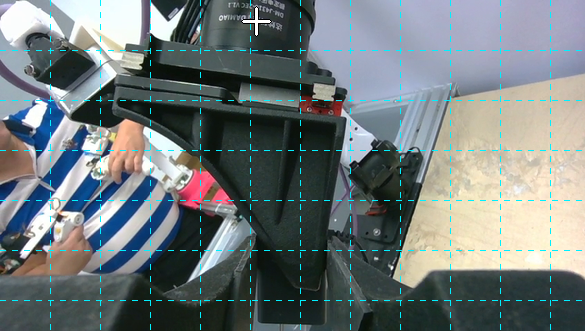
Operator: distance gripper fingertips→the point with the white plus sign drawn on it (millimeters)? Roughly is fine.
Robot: 94 mm
